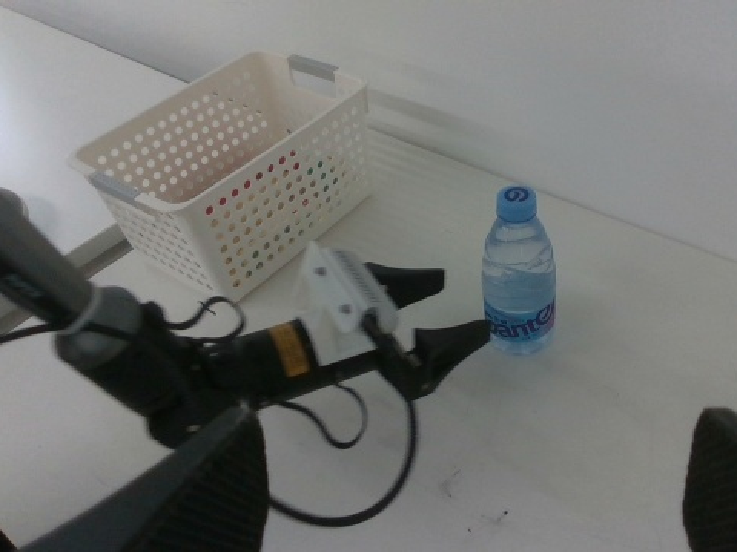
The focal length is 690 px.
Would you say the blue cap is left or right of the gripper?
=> Right, no doubt.
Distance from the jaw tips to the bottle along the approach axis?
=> Close to 16.7 inches.
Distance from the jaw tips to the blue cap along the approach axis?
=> 16.2 inches from the fingertips.
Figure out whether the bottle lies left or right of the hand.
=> It's right for the bottle.
